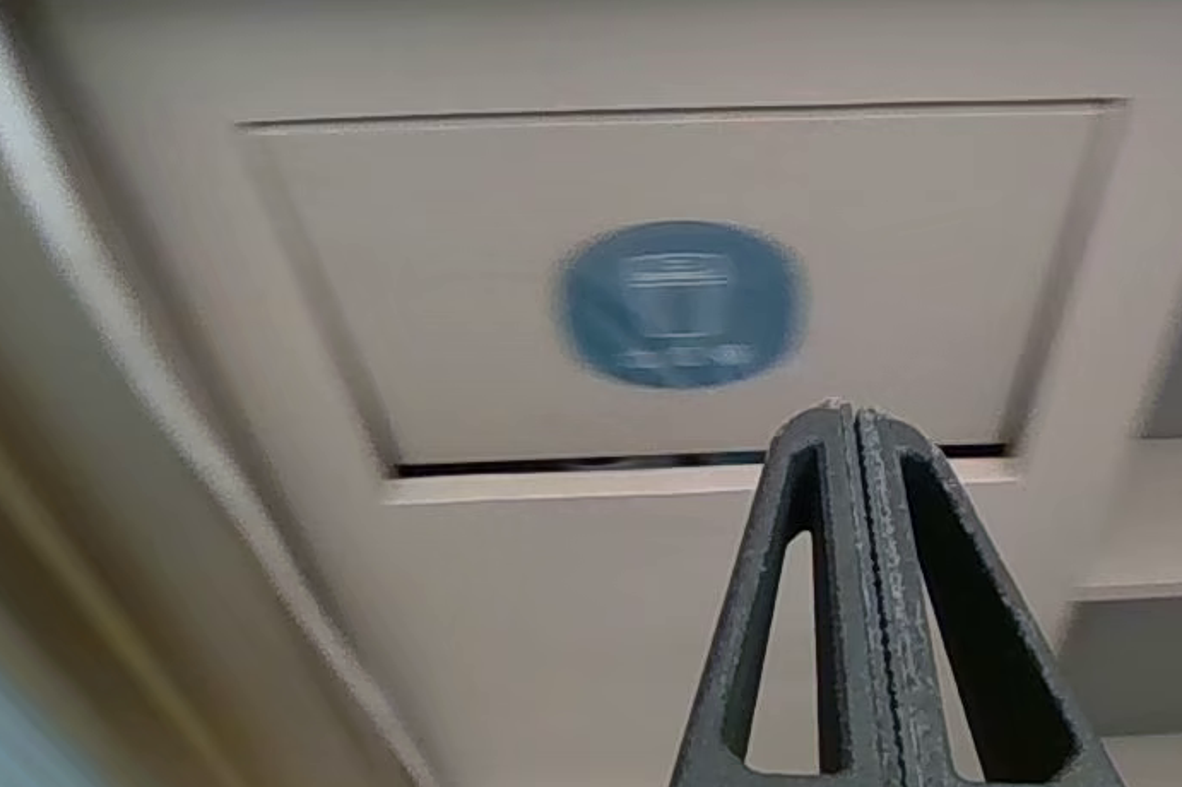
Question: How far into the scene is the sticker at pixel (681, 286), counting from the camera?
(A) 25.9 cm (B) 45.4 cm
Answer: (B) 45.4 cm

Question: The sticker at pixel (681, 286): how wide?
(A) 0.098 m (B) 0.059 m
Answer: (A) 0.098 m

